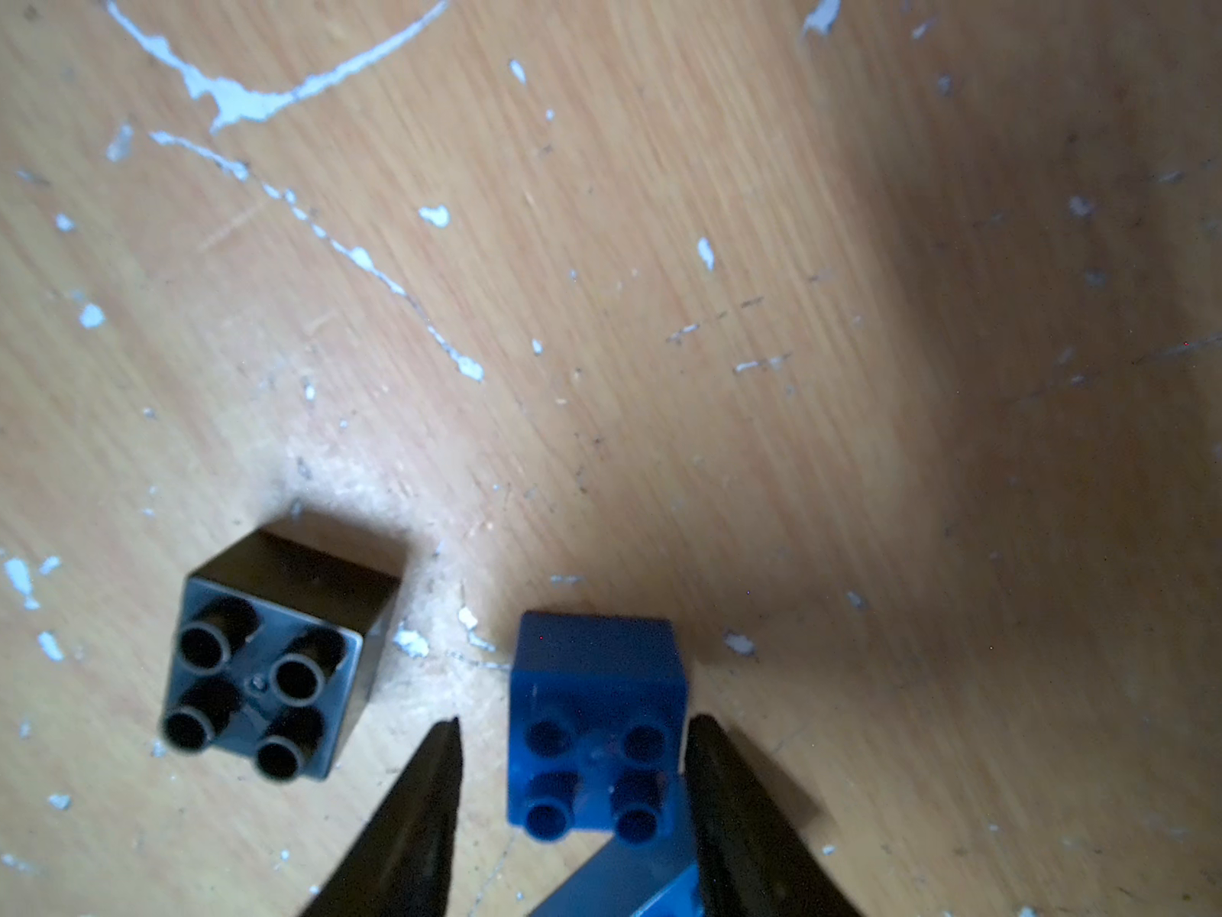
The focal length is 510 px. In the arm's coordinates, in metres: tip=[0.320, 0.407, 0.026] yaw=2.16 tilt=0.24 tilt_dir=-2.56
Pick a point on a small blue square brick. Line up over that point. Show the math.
Small blue square brick: pixel (599, 682)
Going straight down, the gripper lands at: (563, 748)
Gap right in the picture ≈ 0.006 m
Gap up in the picture ≈ 0.016 m
Picture right, in the arm's axes = (cos(yaw), sin(yaw)) = (cos(2.16), sin(2.16)) = (-0.556, 0.831)
Picture up, in the arm's axes = (-sin(yaw), cos(yaw)) = (-0.831, -0.556)
Move = gap right * picture right + gap up * picture up = 0.006 * (-0.556, 0.831) + 0.016 * (-0.831, -0.556) = (-0.017, -0.004) m
Goal = tip + move = (0.320, 0.407) + (-0.017, -0.004) = (0.303, 0.403) m
Distance to move = sqrt((-0.017)^2 + (-0.004)^2) = 0.017 m
Lined up before the move (within 0.02 m)? 0.017 < 0.02, so yes
